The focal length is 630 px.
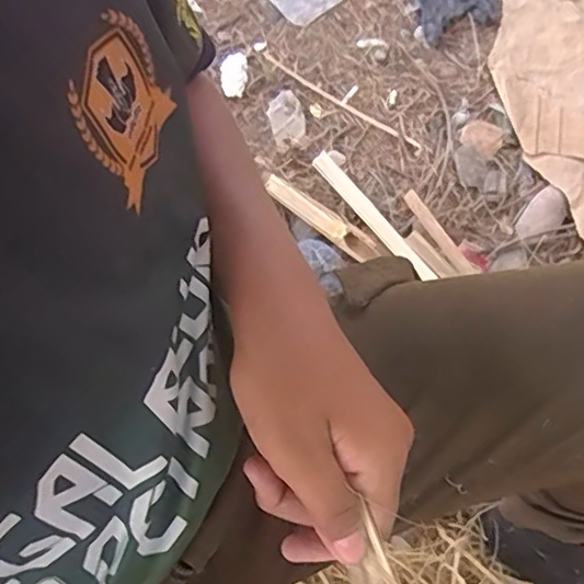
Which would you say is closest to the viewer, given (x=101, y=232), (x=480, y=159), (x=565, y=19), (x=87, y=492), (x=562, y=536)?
(x=101, y=232)

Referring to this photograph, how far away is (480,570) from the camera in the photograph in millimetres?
672

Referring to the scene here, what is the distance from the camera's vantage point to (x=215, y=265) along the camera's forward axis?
332 millimetres

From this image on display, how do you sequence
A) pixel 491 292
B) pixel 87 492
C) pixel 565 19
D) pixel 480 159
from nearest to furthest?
pixel 87 492
pixel 491 292
pixel 480 159
pixel 565 19

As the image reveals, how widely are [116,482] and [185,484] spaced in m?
0.036

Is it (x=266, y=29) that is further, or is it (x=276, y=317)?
(x=266, y=29)

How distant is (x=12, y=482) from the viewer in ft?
0.798

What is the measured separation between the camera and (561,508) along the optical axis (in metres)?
0.577

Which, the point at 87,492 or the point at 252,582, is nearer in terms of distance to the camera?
the point at 87,492

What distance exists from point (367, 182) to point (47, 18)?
74.5 cm

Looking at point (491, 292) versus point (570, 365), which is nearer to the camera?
point (570, 365)

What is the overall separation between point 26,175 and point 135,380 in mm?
98

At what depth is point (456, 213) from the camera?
0.933m

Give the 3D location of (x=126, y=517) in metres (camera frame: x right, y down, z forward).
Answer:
(-0.080, 0.109, 0.299)

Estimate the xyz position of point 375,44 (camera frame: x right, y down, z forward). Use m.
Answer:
(0.136, -0.397, 1.051)

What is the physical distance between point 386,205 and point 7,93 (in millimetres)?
759

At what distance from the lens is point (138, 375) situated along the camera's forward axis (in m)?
0.265

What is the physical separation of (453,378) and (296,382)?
0.143 m

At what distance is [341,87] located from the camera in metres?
1.013

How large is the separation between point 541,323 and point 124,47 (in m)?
0.266

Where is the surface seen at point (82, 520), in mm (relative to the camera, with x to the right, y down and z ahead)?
(-95, 104, 281)

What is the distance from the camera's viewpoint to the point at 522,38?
108.9 cm

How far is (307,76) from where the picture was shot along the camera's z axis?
3.325ft
